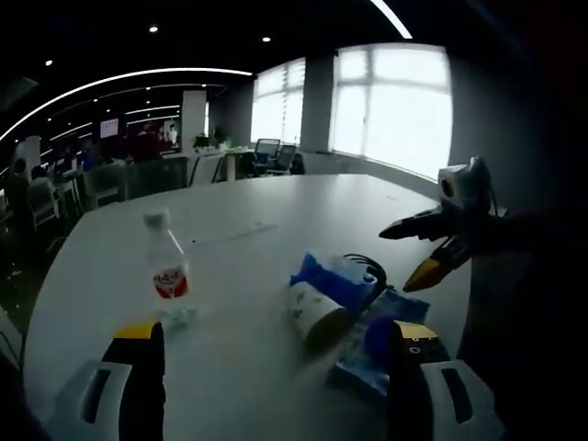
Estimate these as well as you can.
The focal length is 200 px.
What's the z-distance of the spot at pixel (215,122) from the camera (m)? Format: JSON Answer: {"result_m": 5.13}
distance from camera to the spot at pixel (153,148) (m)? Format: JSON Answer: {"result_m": 2.04}
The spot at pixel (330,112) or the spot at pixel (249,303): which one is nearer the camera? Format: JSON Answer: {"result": "spot at pixel (249,303)"}
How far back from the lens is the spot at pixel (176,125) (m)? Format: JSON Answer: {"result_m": 4.15}
